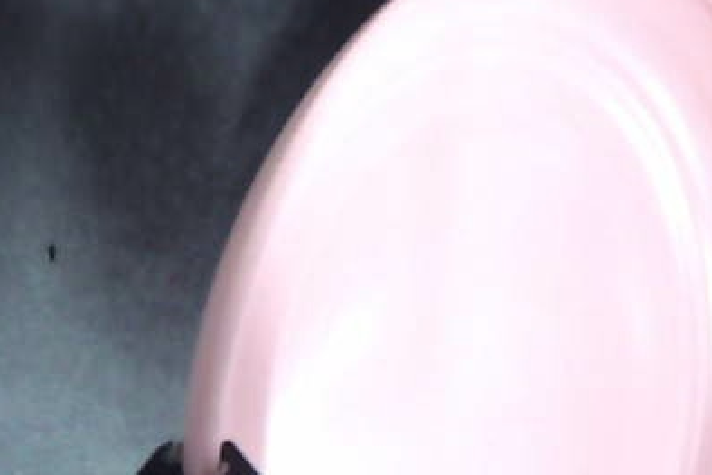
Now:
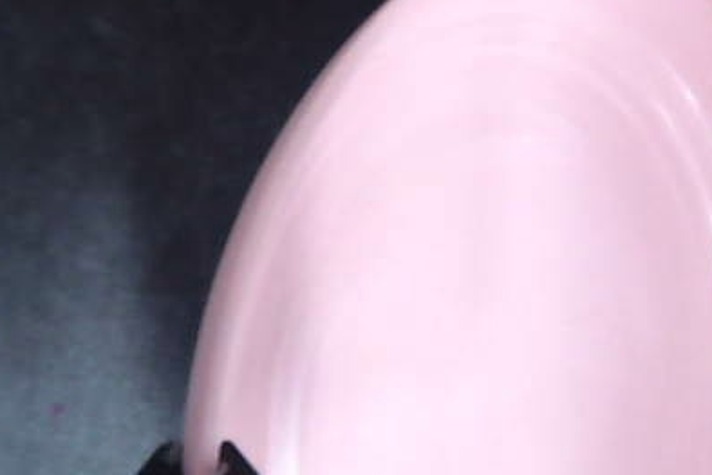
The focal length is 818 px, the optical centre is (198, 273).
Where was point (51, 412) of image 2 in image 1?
[168, 284]
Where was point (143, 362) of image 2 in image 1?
hidden
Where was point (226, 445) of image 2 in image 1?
on the gripper
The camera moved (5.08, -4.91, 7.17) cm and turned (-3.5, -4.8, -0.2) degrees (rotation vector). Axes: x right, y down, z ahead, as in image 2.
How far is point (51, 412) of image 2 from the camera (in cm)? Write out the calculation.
Match in image 1: (168, 284)
Lens distortion: small
With the camera's turn undone = (168, 284) rotated by (3.5, 4.8, 0.2) degrees = (237, 234)
Parallax in x = 237 - 51 = 186 px
Pixels from centre = 237 - 198 = 39 px
Depth = (focal length * move right - pixels from centre * move ahead) / parallax = (818 * 5.08 - 39 * 7.17) / 186 = (4155.44 - 279.63) / 186 = 3875.81 / 186 = 20.8 cm
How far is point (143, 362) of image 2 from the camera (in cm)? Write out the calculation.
Match in image 1: hidden, so can't triangulate
Depth by eye: about 21.7 cm
